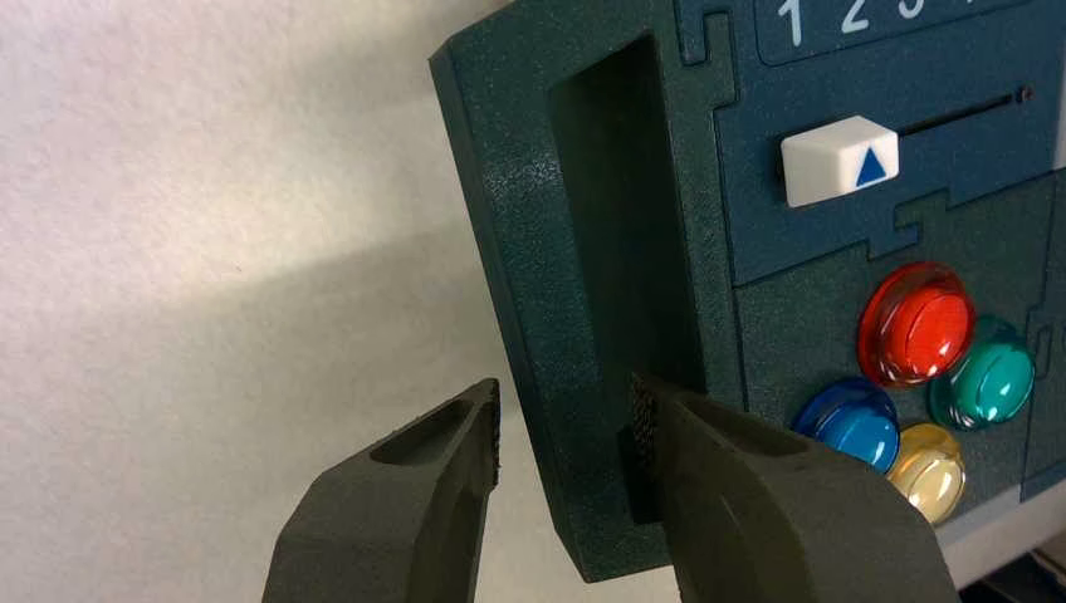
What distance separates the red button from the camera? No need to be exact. Estimated at 126 millimetres.
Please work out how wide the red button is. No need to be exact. Around 28 millimetres across.
